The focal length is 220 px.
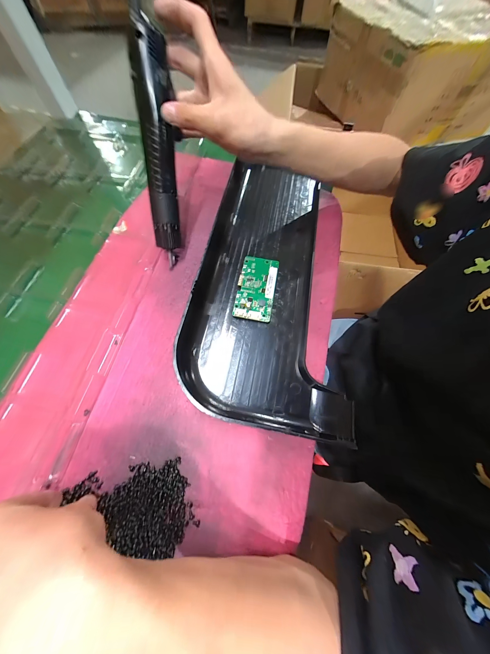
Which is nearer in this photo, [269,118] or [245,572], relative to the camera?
[245,572]

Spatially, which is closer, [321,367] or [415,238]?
[321,367]

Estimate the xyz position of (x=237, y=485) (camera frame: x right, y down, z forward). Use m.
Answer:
(-0.007, 0.153, 0.216)

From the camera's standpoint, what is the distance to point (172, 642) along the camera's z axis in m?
0.107

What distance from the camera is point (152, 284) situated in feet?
0.990

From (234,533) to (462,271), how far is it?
1.160 feet

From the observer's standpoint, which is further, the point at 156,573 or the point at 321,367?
the point at 321,367

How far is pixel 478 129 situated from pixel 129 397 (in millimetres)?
1357

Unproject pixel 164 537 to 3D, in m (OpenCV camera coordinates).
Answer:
(-0.070, 0.182, 0.194)

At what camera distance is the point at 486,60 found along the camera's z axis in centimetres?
64.6

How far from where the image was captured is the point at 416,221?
0.299 metres

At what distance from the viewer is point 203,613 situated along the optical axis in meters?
0.122

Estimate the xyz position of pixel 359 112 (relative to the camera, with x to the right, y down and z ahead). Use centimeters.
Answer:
(40.1, -75.1, 78.2)

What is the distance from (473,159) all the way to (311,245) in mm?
184

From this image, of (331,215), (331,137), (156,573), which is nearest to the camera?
(156,573)

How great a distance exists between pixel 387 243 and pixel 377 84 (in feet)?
2.232

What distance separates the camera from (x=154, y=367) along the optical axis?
26.0 cm

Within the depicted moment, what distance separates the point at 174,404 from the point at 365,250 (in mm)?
1372

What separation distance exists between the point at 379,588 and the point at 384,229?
4.334 feet

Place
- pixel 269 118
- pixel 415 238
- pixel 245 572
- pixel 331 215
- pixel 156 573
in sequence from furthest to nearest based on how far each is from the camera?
pixel 331 215 → pixel 415 238 → pixel 269 118 → pixel 245 572 → pixel 156 573

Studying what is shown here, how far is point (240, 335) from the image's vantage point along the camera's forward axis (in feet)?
0.892

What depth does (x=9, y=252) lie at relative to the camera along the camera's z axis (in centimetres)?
32.2

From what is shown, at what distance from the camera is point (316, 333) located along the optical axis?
279 mm
